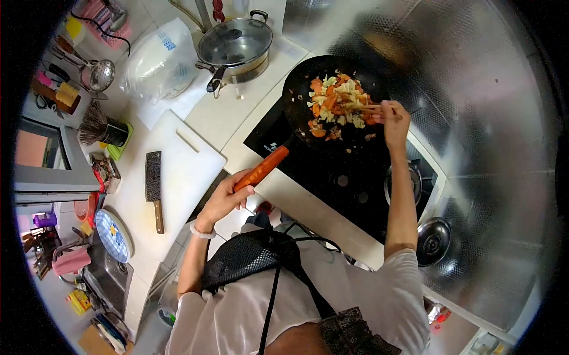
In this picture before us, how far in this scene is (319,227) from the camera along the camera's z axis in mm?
551

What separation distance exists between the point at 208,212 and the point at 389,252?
1.261 ft

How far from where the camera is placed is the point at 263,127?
21.85 inches

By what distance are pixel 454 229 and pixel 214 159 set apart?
2.985ft

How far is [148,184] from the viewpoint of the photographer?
0.487 m

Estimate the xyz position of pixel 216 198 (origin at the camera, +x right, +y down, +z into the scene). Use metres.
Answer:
(-0.149, 0.040, 0.330)

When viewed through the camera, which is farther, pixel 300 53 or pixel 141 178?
pixel 300 53

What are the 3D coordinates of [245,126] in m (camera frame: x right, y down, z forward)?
(-0.153, -0.164, 0.550)

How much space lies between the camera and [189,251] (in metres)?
0.304

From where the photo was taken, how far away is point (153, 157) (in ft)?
1.636

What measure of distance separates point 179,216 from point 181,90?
43.1 centimetres

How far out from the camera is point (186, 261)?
30.1 cm

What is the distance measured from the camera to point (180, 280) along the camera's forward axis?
0.972 ft

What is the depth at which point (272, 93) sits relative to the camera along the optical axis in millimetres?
559

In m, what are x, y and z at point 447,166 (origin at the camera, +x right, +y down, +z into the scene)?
(0.767, -0.060, 0.657)

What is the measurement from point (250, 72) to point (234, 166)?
0.318 metres

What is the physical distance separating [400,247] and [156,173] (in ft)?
2.417

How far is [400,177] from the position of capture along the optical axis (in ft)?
1.098

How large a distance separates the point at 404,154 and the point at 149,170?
30.08 inches
